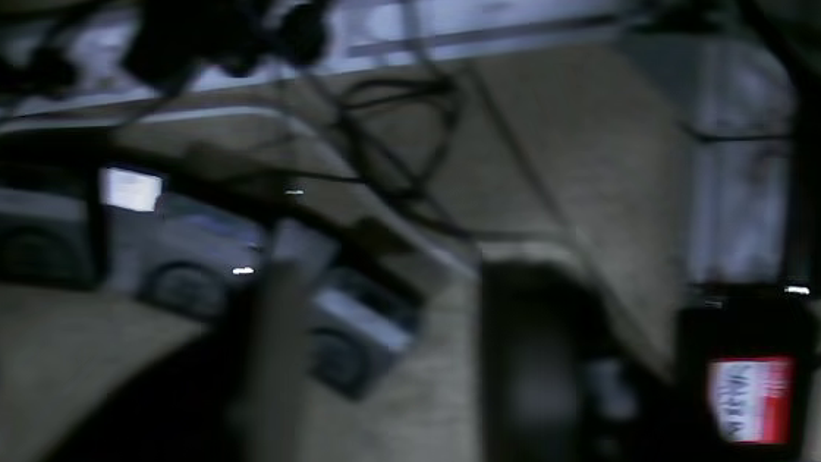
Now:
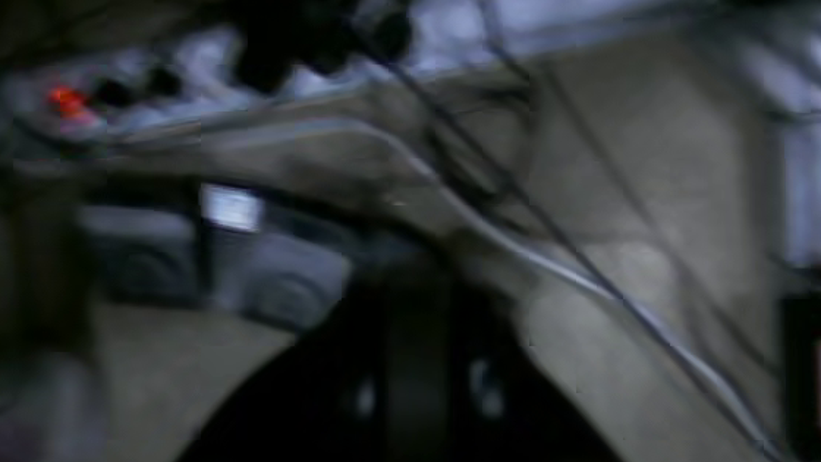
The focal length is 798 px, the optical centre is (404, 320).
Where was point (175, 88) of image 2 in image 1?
[70, 77]
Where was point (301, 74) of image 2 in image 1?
[206, 72]
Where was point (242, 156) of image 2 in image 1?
[145, 137]
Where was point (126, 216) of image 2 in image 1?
[15, 198]
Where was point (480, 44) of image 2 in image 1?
[398, 45]
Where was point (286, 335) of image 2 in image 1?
[184, 320]
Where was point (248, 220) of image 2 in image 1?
[149, 204]
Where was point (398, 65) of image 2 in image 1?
[310, 67]
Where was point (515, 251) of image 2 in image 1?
[425, 249]
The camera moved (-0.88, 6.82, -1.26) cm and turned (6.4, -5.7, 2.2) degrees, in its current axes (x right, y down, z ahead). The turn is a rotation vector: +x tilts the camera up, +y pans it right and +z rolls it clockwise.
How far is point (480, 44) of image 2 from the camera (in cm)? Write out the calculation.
Same point in image 1: (398, 45)
Lens distortion: small
Without the rotation = (398, 45) rotated by (-6.4, 5.7, -2.2) degrees = (468, 140)
Shift in y = 140 - 44 = 96 px
Pixels from centre = 140 - 320 = -180 px
Depth = (focal length × move down - pixels from centre × move ahead) / shift = (798 × 6.82 - (-180) × (-1.26)) / 96 = (5442.36 - 226.8) / 96 = 5215.56 / 96 = 54.3 cm
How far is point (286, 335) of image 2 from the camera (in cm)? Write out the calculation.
Same point in image 1: (184, 320)
Lens distortion: small
Without the rotation = (184, 320) rotated by (-6.4, 5.7, -2.2) degrees = (268, 415)
Shift in y = 415 - 335 = 80 px
Pixels from centre = 415 - 320 = 95 px
Depth = (focal length × move down - pixels from centre × move ahead) / shift = (798 × 6.82 - 95 × (-1.26)) / 80 = (5442.36 - (-119.7)) / 80 = 5562.06 / 80 = 69.5 cm
